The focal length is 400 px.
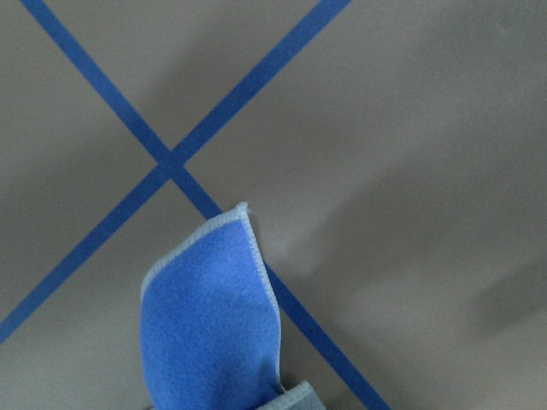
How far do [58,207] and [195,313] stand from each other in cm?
10.7

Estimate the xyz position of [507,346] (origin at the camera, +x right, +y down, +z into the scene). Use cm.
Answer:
(10.8, 6.6, 18.3)

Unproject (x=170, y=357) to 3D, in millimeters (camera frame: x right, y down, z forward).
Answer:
(-48, 71, 183)

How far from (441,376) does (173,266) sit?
5.55 inches

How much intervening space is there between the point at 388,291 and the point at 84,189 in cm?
17.2

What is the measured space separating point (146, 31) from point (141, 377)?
0.193 meters

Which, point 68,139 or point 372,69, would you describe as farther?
point 68,139

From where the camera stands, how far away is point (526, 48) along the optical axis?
0.163 metres

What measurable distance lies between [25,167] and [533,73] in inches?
10.29

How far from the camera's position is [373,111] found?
7.10 inches

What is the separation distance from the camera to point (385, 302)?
0.633 feet

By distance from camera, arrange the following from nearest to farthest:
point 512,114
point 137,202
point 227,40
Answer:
point 512,114
point 227,40
point 137,202

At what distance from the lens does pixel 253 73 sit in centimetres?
19.0

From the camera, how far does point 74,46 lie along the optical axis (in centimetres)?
20.8

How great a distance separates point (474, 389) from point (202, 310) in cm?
13.7

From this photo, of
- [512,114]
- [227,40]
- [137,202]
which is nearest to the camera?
[512,114]

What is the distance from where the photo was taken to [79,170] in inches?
8.63

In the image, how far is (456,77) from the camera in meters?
0.171

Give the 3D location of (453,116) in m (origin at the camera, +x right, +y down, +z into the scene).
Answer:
(0.078, -0.038, 0.173)

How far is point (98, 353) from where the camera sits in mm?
235

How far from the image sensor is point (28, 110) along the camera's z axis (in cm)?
22.0

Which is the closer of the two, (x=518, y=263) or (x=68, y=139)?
(x=518, y=263)
